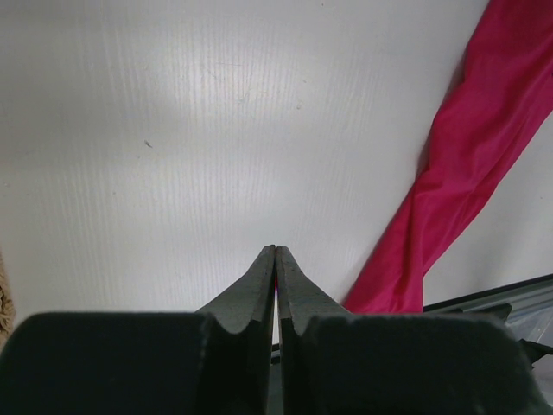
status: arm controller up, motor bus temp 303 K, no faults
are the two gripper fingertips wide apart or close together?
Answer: They're close together, nearly touching at the tips.
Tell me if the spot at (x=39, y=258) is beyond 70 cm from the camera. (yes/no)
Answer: No.
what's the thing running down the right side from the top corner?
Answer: It's a long strip of red cloth.
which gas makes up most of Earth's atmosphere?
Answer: Nitrogen
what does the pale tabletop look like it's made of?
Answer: It looks like white-finished wood or a wood-grain laminate.
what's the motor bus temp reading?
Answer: The motor bus temp is 303 K.
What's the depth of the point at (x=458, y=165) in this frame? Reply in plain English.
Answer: The scene depth at the point at (x=458, y=165) is 37.8 cm.
